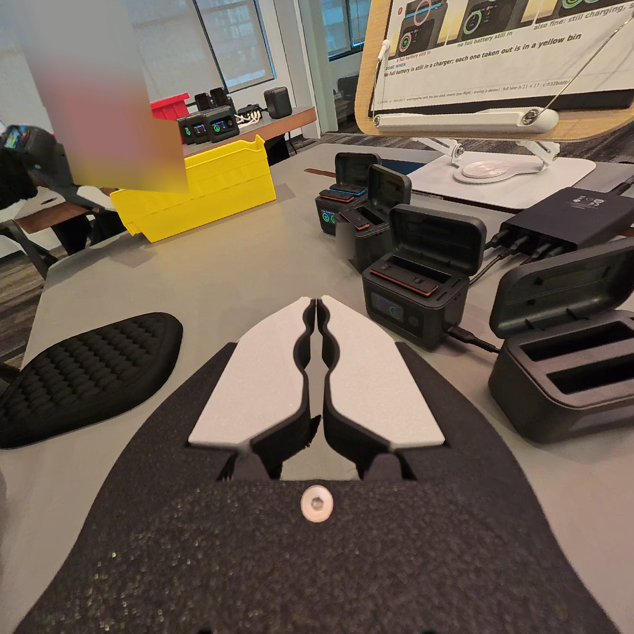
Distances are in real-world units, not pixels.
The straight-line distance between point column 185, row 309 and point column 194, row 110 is four hundred fifteen centimetres.
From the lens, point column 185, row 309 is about thirty-four centimetres away.
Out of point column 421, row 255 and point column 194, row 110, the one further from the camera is point column 194, row 110.
